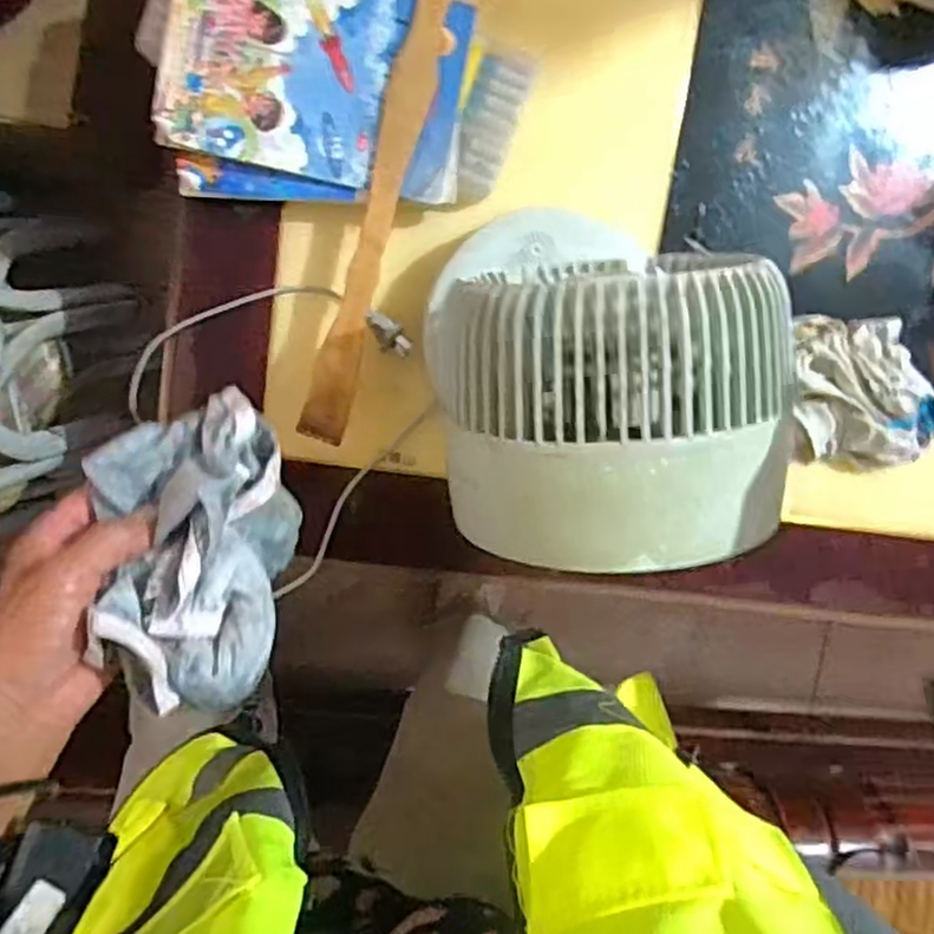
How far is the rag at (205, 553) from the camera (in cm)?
40.9
